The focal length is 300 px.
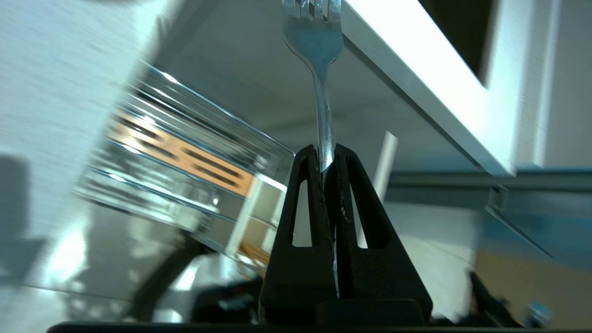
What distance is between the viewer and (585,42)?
578 millimetres

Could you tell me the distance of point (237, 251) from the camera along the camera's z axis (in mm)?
536

